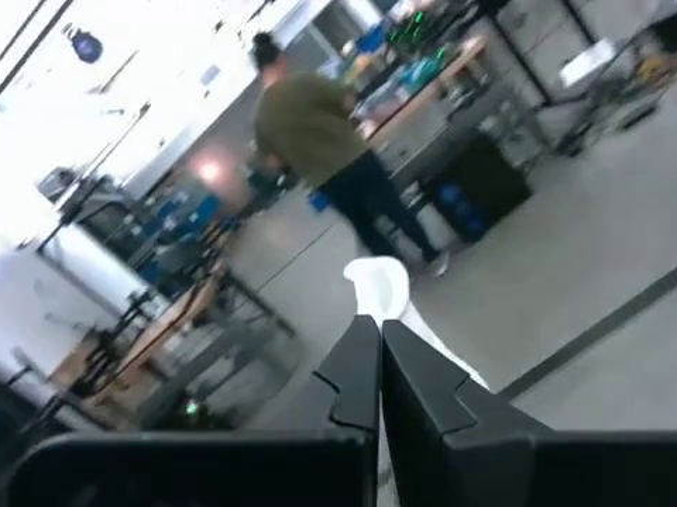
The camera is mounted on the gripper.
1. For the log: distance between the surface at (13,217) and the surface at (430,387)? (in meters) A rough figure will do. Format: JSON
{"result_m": 4.2}
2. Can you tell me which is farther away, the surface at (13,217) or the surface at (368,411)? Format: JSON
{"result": "surface at (13,217)"}
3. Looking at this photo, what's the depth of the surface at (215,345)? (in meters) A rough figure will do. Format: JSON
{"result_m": 2.7}
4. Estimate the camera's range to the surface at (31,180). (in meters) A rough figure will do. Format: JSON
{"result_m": 3.4}
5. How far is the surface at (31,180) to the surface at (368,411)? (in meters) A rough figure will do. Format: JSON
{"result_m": 4.2}
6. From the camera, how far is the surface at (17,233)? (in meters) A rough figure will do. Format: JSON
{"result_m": 3.4}
